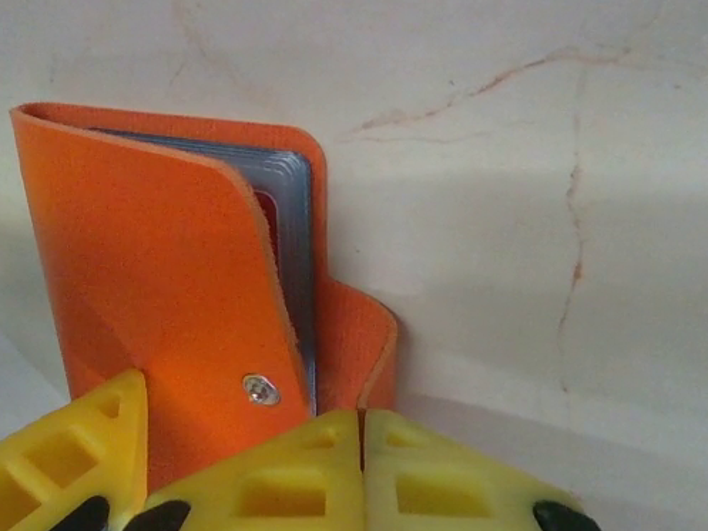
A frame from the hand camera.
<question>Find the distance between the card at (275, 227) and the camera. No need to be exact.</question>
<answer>Around 0.10 meters.</answer>
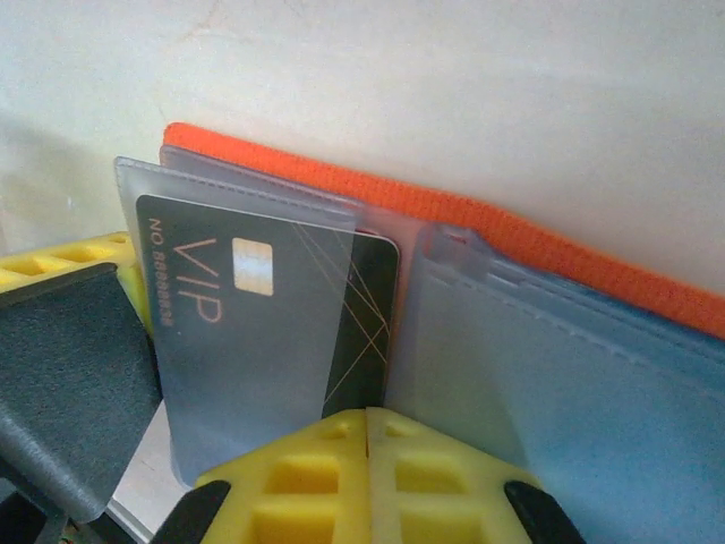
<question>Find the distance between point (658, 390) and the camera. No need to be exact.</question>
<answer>Around 0.07 meters.</answer>
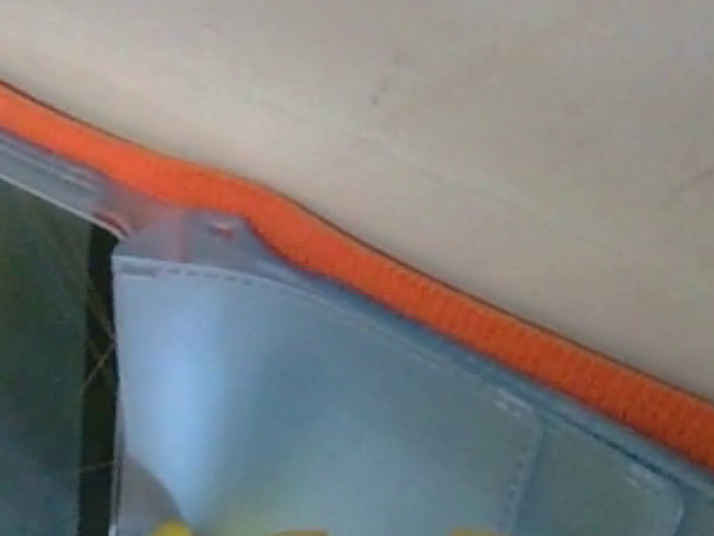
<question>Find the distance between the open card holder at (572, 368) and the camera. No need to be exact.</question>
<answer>Around 0.10 meters.</answer>
